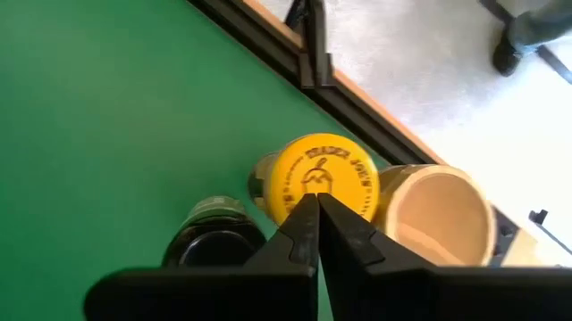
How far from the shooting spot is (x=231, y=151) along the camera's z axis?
21.9 centimetres

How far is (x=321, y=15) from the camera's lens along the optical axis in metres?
0.203

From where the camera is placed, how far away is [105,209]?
0.199 metres

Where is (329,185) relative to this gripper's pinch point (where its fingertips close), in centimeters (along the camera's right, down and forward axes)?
(0.8, -0.8, 1.2)

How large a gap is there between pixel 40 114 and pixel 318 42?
0.196m

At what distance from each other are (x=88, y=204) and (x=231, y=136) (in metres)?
0.107

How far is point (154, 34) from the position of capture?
21.2 cm

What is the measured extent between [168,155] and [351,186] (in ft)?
0.469

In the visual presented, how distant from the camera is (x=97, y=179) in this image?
0.654 ft

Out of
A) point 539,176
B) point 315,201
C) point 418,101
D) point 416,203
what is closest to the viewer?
point 315,201

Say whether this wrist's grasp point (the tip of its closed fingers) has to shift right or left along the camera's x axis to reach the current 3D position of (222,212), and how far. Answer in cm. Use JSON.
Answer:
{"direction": "left", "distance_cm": 4.0}

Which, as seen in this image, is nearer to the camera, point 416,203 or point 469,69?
point 416,203

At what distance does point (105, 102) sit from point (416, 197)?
0.207 metres

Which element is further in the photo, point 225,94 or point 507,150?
point 507,150

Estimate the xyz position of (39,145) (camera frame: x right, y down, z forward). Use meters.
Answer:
(-0.164, -0.010, 0.193)

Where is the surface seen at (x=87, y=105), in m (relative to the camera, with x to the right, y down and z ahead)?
(-0.137, -0.038, 0.200)

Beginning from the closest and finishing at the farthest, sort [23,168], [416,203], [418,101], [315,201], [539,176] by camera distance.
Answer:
1. [315,201]
2. [416,203]
3. [23,168]
4. [418,101]
5. [539,176]

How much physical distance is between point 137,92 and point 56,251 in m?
0.120

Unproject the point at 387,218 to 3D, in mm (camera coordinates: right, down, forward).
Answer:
(44, 25, 125)

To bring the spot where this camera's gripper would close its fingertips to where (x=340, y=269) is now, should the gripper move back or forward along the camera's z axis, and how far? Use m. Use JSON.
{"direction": "back", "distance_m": 0.037}

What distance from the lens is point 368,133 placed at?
0.752 ft

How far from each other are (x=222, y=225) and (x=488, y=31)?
162.3cm

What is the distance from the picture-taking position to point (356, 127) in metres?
0.231

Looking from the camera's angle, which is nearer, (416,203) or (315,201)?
(315,201)

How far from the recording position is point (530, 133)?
1322 mm

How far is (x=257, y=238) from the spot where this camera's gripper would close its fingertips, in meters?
0.029

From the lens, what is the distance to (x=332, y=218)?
0.081m
